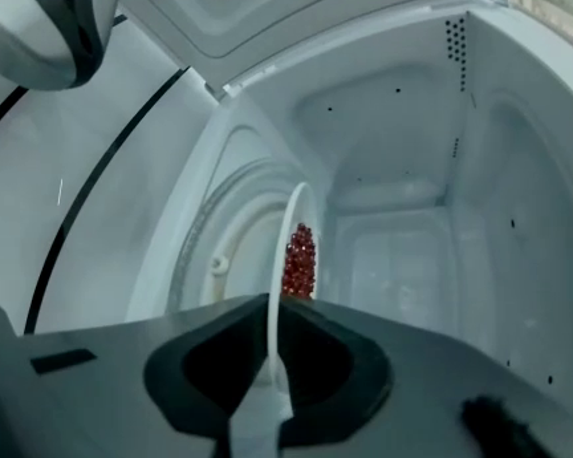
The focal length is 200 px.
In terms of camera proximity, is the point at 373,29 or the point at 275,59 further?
the point at 275,59

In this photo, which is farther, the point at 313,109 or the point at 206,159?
the point at 313,109

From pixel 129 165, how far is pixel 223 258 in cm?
9.0

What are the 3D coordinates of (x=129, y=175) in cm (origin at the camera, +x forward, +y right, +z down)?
(11.0, -10.6, -3.2)

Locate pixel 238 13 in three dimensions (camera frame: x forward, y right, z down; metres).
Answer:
(0.088, -0.033, -0.147)

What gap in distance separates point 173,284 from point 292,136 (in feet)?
0.536

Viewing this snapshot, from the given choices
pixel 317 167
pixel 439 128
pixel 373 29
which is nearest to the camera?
pixel 373 29

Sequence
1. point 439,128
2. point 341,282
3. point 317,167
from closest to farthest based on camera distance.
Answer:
point 439,128
point 317,167
point 341,282

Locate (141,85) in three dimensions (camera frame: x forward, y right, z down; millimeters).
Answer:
(106, -112, -105)

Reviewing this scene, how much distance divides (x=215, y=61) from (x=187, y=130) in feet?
0.211

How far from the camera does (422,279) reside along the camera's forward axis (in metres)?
0.244

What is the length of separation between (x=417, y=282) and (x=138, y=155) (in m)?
0.333

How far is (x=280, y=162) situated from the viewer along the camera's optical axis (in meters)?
0.177

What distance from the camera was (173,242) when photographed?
9.8 centimetres

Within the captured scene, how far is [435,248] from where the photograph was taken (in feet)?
0.800

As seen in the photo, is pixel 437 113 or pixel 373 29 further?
pixel 437 113

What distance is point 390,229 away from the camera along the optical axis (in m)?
0.287

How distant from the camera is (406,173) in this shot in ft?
0.735

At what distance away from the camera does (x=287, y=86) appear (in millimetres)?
133

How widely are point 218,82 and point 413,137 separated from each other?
194 millimetres

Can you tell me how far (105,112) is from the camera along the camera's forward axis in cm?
9.0

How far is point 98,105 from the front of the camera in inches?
3.36
